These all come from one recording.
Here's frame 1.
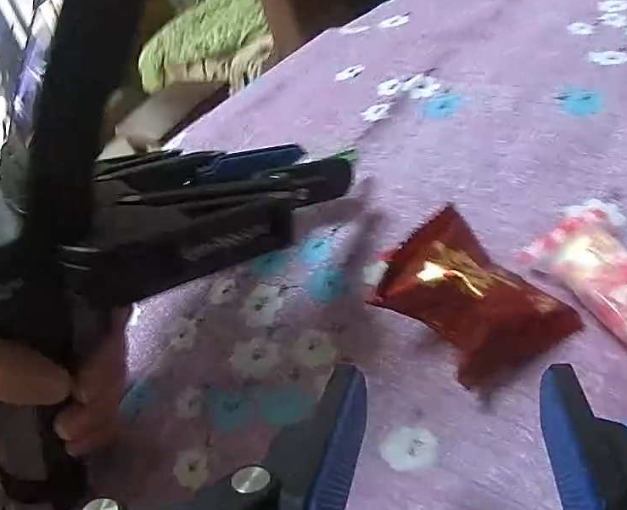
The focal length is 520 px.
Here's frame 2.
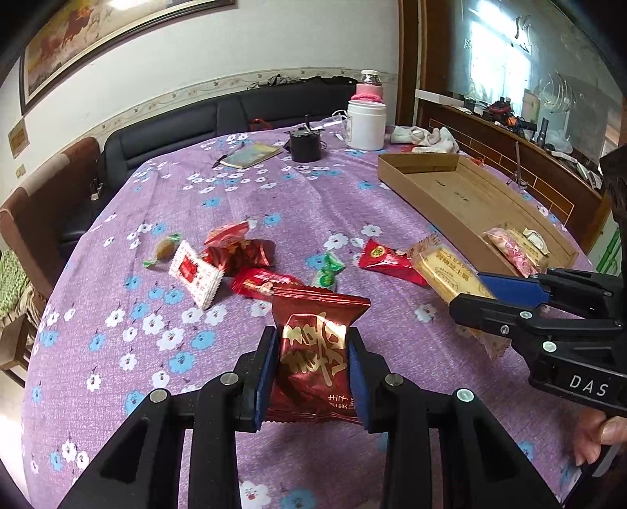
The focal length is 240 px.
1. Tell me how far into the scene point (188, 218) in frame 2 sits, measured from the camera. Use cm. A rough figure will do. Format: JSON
{"result_cm": 30}
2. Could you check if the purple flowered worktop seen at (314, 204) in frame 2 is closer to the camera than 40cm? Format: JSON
{"result": true}
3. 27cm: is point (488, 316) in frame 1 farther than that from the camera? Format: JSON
{"result": false}
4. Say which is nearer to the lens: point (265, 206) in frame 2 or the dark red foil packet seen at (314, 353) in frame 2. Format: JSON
{"result": "dark red foil packet seen at (314, 353) in frame 2"}
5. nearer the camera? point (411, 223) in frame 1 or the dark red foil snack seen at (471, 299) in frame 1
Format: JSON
{"result": "dark red foil snack seen at (471, 299) in frame 1"}
